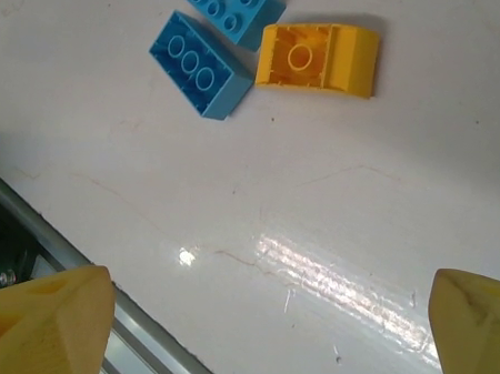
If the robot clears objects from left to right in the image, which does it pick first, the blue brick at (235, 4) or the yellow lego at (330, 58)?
the blue brick
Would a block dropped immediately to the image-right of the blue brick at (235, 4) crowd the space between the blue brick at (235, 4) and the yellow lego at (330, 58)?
yes
